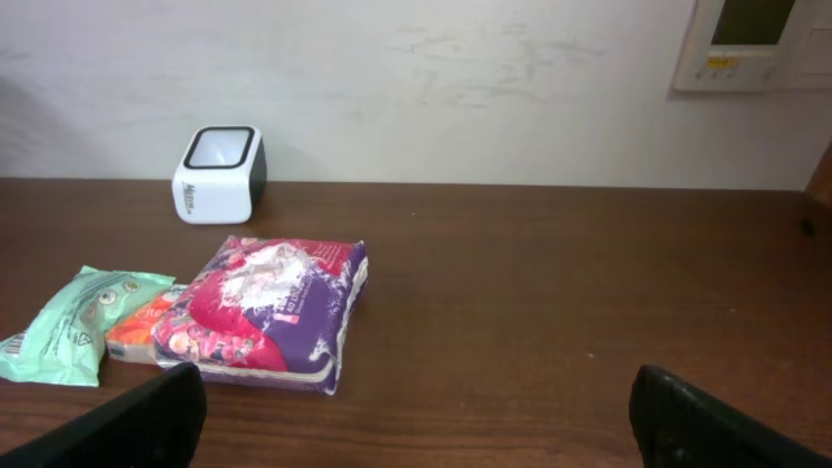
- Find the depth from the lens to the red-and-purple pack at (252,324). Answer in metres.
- 0.274 m
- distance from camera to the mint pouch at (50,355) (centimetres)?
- 27.9 cm
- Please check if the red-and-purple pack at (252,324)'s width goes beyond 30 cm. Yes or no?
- no
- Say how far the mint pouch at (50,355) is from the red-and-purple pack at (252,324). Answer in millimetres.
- 140 mm
